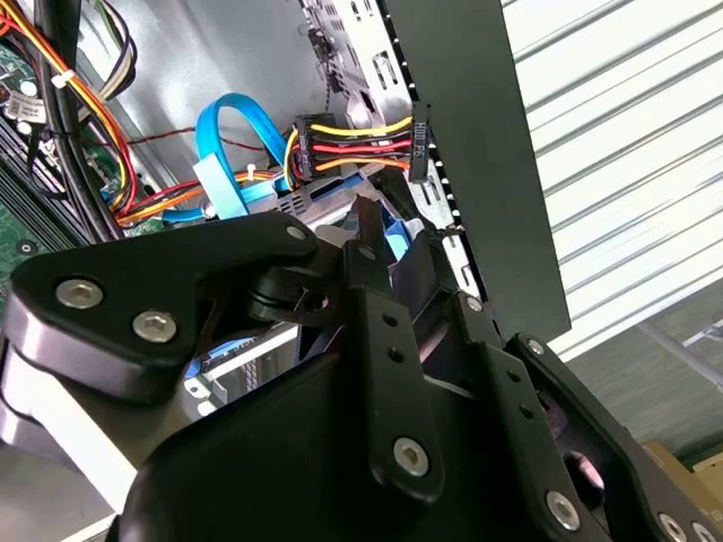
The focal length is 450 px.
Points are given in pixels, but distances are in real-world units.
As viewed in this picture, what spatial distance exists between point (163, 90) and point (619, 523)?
1.017 feet

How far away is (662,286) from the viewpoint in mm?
477

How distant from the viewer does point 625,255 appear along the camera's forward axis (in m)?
0.45

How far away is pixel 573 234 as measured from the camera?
0.42 metres

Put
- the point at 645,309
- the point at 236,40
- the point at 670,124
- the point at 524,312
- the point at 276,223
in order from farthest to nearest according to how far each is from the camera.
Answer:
the point at 645,309, the point at 670,124, the point at 236,40, the point at 524,312, the point at 276,223

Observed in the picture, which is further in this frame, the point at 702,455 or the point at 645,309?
the point at 702,455

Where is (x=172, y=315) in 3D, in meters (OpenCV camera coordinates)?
(-0.030, 0.008, 0.071)

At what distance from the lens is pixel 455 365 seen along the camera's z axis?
0.350 ft

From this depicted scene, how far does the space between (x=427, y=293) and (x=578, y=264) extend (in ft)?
1.19

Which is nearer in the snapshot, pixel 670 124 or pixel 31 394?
pixel 31 394

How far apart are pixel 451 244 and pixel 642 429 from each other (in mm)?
2416

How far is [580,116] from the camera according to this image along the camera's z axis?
0.36m

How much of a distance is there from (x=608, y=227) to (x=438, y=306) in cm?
36.9

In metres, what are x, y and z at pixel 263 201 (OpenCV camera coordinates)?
(-0.052, -0.036, 0.242)

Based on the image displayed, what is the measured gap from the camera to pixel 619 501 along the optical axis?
0.274 ft

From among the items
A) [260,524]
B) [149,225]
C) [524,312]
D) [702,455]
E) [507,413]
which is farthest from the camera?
[702,455]

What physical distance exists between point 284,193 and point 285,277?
0.14 meters

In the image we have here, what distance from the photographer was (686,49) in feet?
1.17

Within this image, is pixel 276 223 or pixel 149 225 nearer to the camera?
pixel 276 223

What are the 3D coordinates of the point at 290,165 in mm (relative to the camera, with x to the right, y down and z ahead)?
(-31, -47, 203)

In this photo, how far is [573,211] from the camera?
40.6cm

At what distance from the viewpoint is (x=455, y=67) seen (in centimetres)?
14.8

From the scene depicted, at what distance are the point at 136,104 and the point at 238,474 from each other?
0.947 feet
